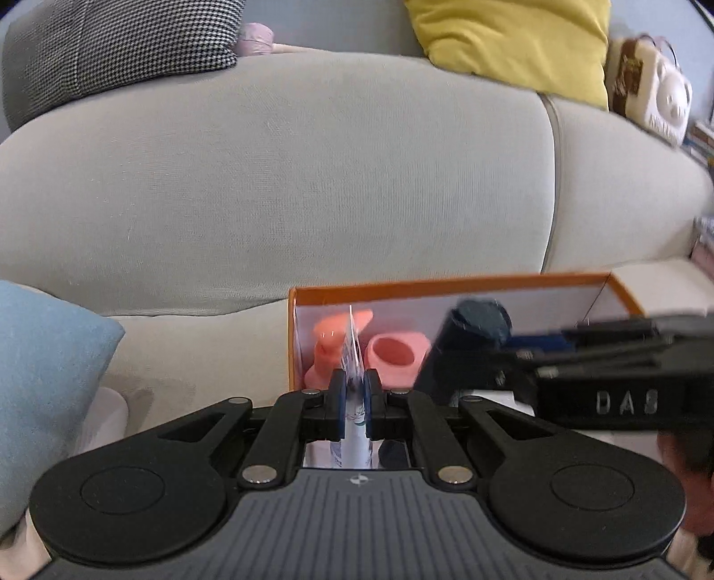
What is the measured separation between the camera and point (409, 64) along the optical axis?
1.142 feet

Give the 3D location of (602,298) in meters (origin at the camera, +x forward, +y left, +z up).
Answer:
(0.271, -0.250, 0.005)

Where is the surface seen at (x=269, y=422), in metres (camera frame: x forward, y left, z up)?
(0.082, 0.024, -0.032)

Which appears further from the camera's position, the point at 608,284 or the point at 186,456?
the point at 608,284

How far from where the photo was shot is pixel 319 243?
0.396m

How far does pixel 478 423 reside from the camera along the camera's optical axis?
80 mm

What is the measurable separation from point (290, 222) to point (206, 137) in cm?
15.0

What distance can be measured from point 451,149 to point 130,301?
1.553 feet

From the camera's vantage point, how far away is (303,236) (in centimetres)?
38.9

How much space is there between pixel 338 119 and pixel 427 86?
0.126m

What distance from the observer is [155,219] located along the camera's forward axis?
343 mm

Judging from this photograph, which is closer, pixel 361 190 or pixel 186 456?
pixel 186 456

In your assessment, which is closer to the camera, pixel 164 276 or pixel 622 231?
pixel 164 276

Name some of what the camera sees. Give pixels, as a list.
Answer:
- flat white squeeze tube (354, 357)

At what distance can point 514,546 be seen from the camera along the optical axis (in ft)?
0.129

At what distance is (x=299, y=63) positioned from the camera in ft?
1.046

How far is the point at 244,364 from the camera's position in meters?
0.306

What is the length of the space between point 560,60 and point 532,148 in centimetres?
19.4
